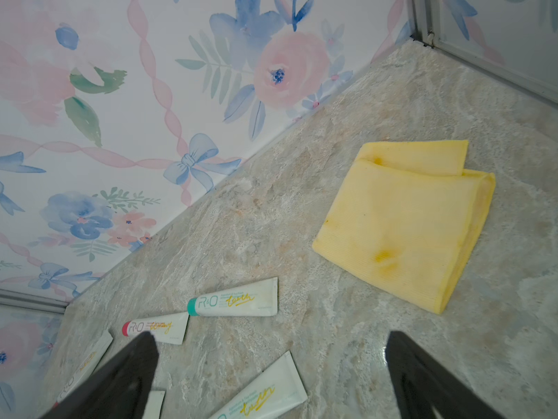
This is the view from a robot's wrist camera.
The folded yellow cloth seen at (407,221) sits 11 inches from the camera.
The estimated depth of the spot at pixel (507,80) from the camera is 14 inches.
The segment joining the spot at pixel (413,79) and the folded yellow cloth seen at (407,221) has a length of 10 inches.
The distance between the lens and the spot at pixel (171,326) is 17 inches.
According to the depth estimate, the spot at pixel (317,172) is 16 inches from the camera.
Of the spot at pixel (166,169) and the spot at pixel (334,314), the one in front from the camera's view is the spot at pixel (334,314).
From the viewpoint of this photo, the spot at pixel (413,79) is 15 inches away.
